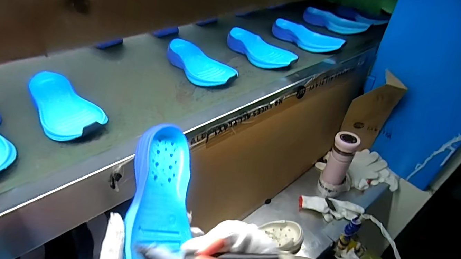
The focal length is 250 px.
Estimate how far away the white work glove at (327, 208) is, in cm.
79.2
